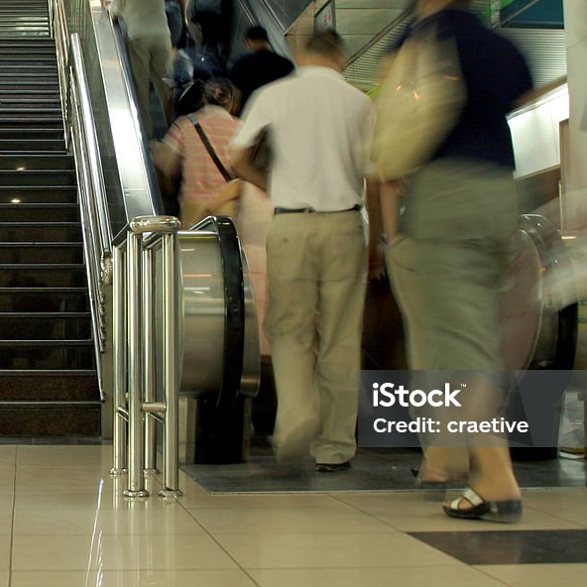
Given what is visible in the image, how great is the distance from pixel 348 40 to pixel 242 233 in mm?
8813

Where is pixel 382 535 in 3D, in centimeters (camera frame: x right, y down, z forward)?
(24, 65, 334)

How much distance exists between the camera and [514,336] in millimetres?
4824

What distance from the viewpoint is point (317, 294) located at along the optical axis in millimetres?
4509

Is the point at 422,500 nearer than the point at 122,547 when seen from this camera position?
No

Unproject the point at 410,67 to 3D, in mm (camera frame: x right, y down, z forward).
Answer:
(363, -703, 3787)

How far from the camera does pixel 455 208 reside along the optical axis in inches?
144

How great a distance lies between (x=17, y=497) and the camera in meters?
4.16

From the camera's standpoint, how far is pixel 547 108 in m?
14.2

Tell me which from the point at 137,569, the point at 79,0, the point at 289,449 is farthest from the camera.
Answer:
the point at 79,0

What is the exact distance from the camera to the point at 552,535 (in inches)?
130

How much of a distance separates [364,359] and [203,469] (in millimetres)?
1283

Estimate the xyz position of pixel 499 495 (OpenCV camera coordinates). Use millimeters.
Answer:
(588, 576, 3540)

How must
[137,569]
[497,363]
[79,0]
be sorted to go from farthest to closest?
1. [79,0]
2. [497,363]
3. [137,569]

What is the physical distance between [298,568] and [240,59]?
4269 millimetres

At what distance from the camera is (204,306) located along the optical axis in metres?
4.88

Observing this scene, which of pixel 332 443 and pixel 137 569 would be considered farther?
pixel 332 443

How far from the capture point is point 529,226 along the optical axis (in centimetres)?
534

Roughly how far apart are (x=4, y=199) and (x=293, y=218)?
4909 mm

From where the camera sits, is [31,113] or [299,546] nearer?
[299,546]

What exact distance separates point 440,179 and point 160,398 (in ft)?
4.40

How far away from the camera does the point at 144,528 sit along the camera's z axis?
3480 mm

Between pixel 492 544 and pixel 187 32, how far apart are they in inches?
406
